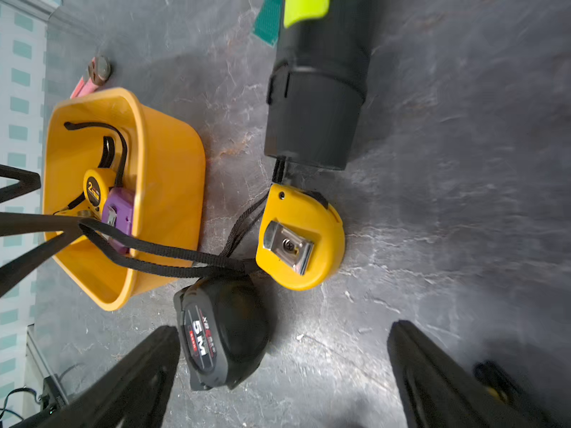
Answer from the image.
Operator: With pixel (540, 283) as zero, what's the depth of pixel (208, 84)? No need to be exact.
Robot: Approx. 120 mm.
Operator: In the actual world, pixel (523, 155) is how far from pixel (561, 299)? No need to be exact.
Robot: Approx. 58 mm.
Operator: which is deeper pixel (131, 16) or pixel (561, 299)
Robot: Pixel (131, 16).
Operator: How far is pixel (523, 155) from me, looking through this camera? No need to be exact.
Robot: Approx. 106 mm.
Operator: What distance is there between pixel (166, 244) and pixel (540, 283)? No need to be exact.
Robot: Approx. 223 mm.
Operator: Need to know the nearer one: pixel (7, 392) or pixel (166, 244).
Robot: Pixel (166, 244).
